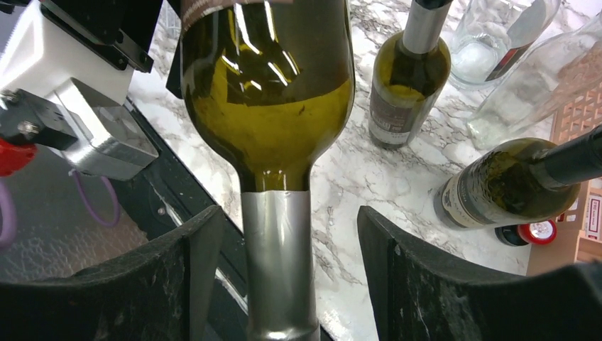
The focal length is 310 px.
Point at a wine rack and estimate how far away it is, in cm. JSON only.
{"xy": [576, 246], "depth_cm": 33.1}
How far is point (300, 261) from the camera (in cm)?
11.6
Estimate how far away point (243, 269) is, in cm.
47.1
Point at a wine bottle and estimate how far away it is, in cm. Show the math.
Position in the image: (515, 188)
Opposite edges: (513, 140), (527, 222)
Size in the image = sqrt((527 - 513)^2 + (222 - 140)^2) = 83 px
True size: about 7.0 cm
Depth = focal length * true size / size in the image = 310 * 7.0 / 83 = 26.1 cm
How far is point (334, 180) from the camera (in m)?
0.479
